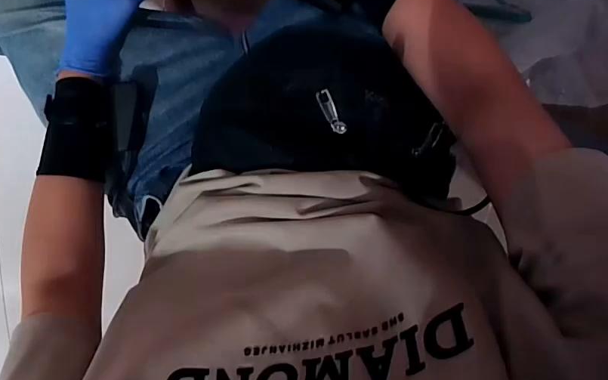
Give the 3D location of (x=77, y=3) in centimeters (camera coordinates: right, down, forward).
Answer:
(-22.9, -19.4, 41.2)

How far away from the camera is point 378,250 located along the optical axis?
311 millimetres

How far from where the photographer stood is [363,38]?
17.15 inches

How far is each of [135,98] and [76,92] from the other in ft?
0.218

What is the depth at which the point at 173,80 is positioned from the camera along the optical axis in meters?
0.463

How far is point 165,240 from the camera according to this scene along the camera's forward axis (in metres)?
0.403

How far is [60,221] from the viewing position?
0.387 metres

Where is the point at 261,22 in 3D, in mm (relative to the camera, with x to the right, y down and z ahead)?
(-40, -174, 467)

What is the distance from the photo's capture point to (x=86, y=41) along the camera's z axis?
16.36 inches

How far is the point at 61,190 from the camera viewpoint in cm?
39.9

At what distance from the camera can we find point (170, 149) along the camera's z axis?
45.8cm

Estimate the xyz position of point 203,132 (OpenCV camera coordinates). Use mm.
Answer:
(-90, -52, 407)

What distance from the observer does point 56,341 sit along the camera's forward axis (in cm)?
31.0
